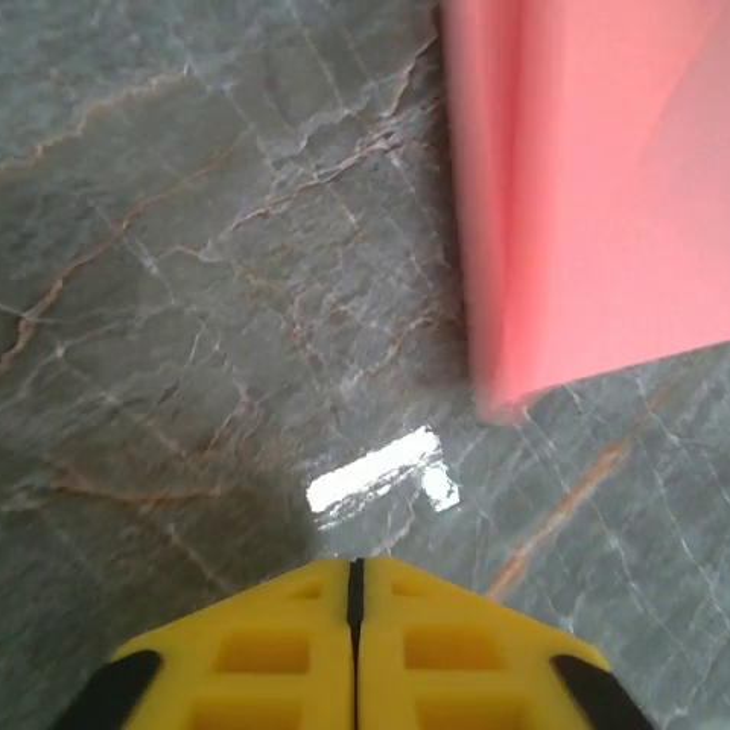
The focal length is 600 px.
<question>Move the end effector until it points at the paper located at (613, 199) — how far in each direction, sideways and vertical? Answer in centimeters. No need to be exact. Number only. Count right and down as positive.</question>
<answer>+5, -5</answer>
<question>In the direction the fingers point, how far is the paper located at (613, 199) ahead of the jaws? Answer in centimeters. No need to be exact. Number only.</question>
<answer>6</answer>
